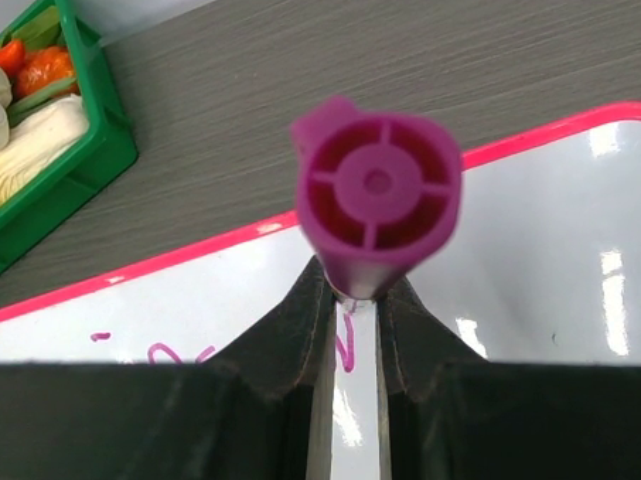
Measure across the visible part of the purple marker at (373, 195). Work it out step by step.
Physical size ≈ 1.6 cm
Edges: (296, 202), (461, 189)
Size in the image = √((461 - 296)² + (202 - 189)²) = 166 px
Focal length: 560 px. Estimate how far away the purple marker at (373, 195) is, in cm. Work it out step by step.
Distance from the camera = focal length × physical size / size in the image = 560 × 1.6 / 166 = 5.4 cm
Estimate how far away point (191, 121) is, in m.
0.51
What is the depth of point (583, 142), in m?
0.17
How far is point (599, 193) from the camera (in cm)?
17.5
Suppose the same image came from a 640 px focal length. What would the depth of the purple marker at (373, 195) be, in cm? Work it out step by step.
Distance from the camera = focal length × physical size / size in the image = 640 × 1.6 / 166 = 6.2 cm
